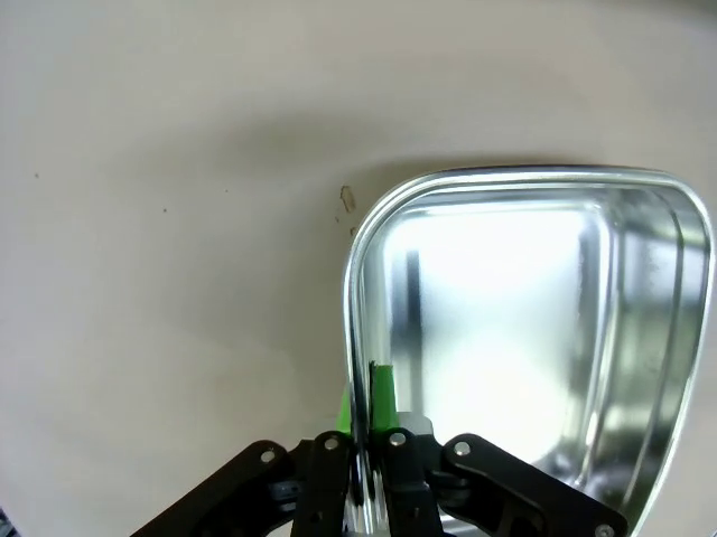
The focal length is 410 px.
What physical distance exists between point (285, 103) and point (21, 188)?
13.4cm

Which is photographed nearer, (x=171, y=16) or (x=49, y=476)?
(x=171, y=16)

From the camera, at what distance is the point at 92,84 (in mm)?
133

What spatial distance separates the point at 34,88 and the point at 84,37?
0.117 ft

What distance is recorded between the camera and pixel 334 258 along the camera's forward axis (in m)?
0.152

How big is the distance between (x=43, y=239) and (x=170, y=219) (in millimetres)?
72

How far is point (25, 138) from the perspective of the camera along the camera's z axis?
0.448 feet

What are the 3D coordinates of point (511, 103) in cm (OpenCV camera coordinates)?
(5.9, -6.6, 14.1)

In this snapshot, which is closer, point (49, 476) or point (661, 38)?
point (661, 38)

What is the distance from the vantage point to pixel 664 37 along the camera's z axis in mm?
132

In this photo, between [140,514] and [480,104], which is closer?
[480,104]

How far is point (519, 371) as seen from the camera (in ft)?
0.514

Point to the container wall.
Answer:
(353, 324)

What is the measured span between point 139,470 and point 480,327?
0.183m

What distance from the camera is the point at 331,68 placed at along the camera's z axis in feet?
0.449

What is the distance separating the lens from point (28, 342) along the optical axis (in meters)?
0.158

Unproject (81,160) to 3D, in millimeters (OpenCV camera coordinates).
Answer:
(-118, -49, 141)

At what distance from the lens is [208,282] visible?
0.153 metres
